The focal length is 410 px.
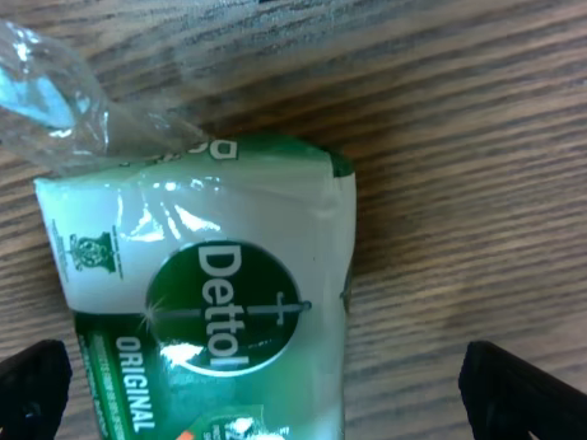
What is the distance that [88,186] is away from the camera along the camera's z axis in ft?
0.221

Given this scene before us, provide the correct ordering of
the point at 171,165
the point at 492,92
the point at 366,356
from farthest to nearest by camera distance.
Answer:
the point at 366,356 → the point at 492,92 → the point at 171,165

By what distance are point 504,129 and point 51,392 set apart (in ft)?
0.380

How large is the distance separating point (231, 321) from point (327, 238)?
0.078 feet

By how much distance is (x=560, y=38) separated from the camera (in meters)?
0.090

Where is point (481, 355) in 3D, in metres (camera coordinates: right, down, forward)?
(0.039, 0.028, 0.089)

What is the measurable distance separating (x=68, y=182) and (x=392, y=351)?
0.091 meters

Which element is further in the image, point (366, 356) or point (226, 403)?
point (366, 356)

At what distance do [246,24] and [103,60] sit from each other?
0.031 m

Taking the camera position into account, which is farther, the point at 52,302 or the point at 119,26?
the point at 52,302

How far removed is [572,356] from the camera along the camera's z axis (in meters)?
0.120

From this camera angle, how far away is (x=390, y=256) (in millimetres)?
105

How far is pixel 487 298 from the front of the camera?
11.1 centimetres

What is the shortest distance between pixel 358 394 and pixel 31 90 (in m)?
0.113

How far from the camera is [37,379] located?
8.0cm

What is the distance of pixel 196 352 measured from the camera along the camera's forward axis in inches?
3.08

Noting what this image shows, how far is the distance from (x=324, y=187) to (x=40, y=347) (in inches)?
2.70

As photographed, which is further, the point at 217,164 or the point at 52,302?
the point at 52,302

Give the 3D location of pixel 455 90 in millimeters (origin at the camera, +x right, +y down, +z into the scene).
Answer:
(35, -28, 92)

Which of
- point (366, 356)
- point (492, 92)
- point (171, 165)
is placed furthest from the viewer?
point (366, 356)

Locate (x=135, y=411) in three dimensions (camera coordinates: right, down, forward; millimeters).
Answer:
(-32, 39, 82)

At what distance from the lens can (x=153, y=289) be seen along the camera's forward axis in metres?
0.073

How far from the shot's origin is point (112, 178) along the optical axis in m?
0.068
